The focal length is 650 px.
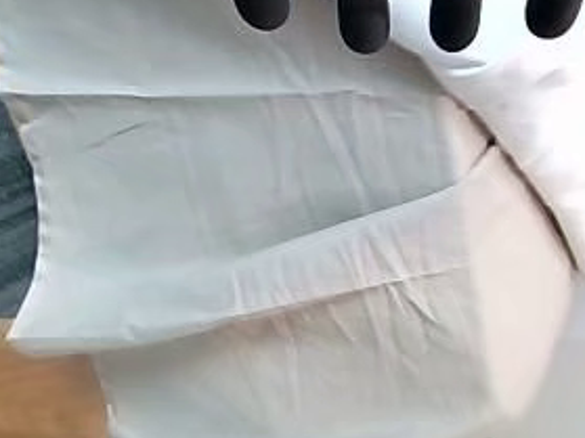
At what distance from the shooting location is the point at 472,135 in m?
0.306

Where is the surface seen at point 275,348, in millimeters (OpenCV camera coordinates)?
(-8, 77, 408)

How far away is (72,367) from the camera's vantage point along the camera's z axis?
51.8 centimetres

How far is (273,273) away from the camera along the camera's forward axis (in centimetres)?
36.4

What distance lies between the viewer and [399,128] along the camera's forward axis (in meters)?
0.311

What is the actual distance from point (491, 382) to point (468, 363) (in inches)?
0.78

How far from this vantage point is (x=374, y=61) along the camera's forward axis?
30.0 cm

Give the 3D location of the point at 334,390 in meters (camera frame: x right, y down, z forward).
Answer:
(0.027, 0.103, 0.406)

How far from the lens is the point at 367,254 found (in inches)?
13.45

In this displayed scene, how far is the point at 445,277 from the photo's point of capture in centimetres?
33.9

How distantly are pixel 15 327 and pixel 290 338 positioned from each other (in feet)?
0.559

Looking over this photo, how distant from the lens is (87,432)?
534mm

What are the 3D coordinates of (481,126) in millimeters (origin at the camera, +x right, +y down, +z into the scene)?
(92, -45, 307)

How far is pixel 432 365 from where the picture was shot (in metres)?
0.371
